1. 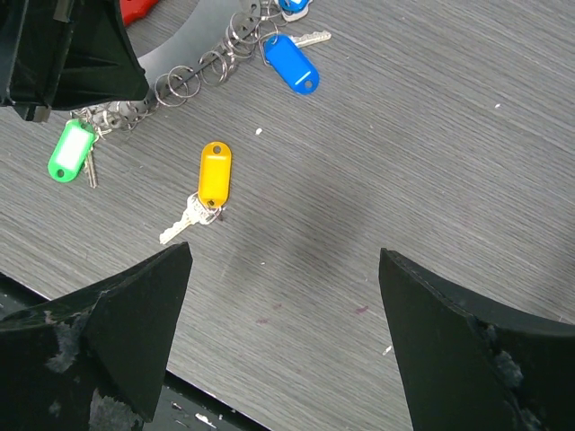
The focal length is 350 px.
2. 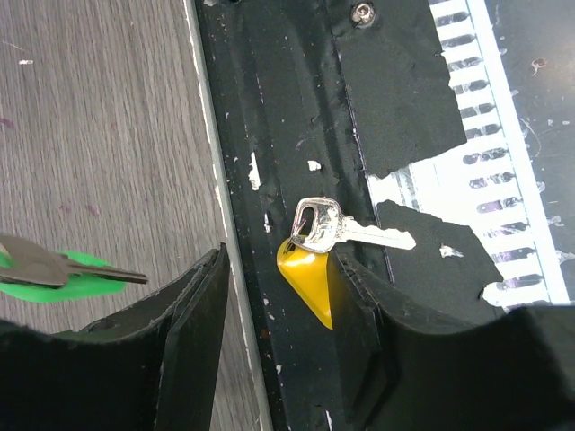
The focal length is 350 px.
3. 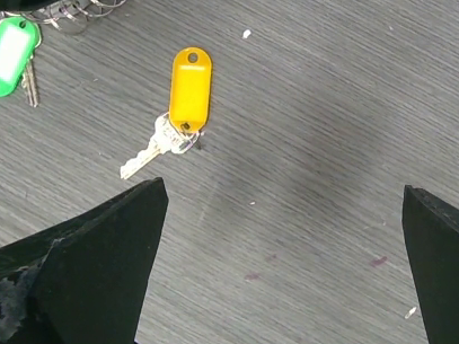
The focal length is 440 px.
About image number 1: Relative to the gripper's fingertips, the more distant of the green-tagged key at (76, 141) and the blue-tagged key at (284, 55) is the green-tagged key.
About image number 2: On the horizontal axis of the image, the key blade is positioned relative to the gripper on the right.
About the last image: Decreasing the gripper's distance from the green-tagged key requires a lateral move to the left.
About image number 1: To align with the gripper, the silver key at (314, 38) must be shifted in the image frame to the left.
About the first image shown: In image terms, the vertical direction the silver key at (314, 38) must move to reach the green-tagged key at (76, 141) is down.
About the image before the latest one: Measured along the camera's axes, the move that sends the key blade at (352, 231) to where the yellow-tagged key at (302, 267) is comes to 22 mm to the left, 15 mm down and 2 mm back.
